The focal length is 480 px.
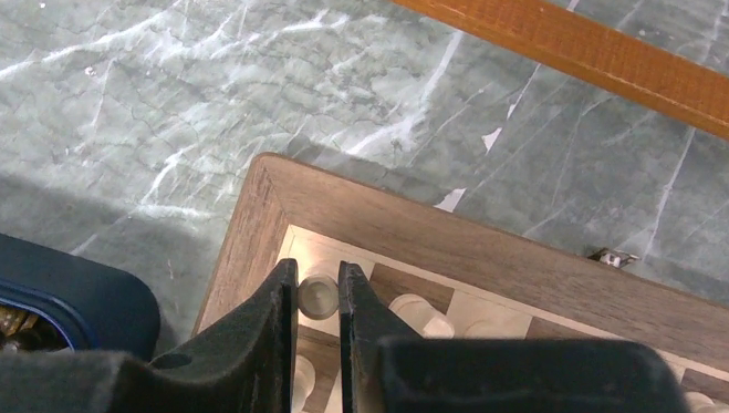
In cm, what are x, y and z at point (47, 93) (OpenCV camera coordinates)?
(-13.1, -4.7, 19.0)

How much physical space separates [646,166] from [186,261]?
0.647ft

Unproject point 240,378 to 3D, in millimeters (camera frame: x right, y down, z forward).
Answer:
(-16, 22, 61)

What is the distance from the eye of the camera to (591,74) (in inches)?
7.24

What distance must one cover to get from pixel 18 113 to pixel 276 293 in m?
0.155

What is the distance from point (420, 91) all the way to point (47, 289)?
15.4 cm

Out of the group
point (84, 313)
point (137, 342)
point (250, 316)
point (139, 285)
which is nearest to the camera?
point (250, 316)

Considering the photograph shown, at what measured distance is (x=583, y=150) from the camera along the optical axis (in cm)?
20.6

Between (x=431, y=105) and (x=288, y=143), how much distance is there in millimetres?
62

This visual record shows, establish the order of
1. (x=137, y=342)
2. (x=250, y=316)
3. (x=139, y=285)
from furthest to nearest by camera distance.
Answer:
(x=139, y=285)
(x=137, y=342)
(x=250, y=316)

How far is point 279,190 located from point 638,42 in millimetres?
146

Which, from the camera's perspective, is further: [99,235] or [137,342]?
[99,235]

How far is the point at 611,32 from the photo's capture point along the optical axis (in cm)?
18.4

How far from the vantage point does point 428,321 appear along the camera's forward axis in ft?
0.465

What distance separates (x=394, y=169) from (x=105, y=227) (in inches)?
4.79

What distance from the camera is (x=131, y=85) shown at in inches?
7.59

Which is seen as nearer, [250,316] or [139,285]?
[250,316]

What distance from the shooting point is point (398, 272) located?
0.575ft

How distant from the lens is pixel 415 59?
0.201 meters

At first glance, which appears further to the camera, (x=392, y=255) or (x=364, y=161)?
(x=364, y=161)

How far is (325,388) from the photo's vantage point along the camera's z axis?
173 mm

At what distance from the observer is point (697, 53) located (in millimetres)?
208

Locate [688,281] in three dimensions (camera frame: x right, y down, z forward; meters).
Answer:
(0.138, 0.032, 0.209)
